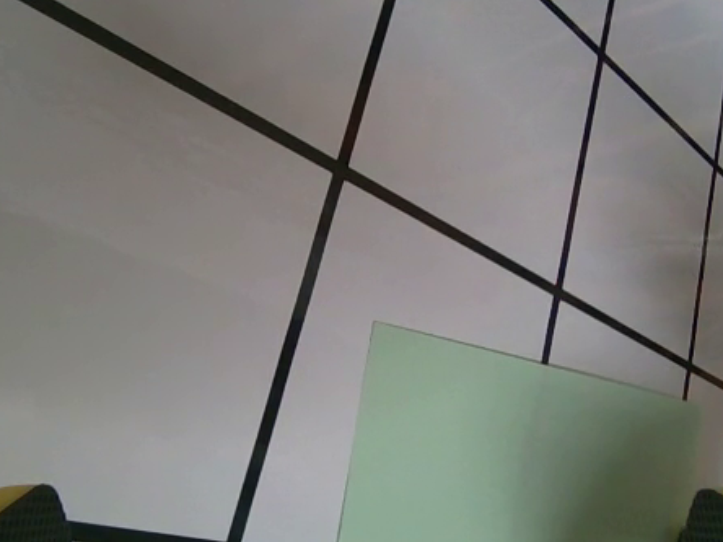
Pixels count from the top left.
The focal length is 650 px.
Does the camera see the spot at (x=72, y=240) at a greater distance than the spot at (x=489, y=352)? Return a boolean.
False
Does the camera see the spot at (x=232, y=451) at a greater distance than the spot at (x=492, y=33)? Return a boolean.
False
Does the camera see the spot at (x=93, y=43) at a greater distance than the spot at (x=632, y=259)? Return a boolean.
False
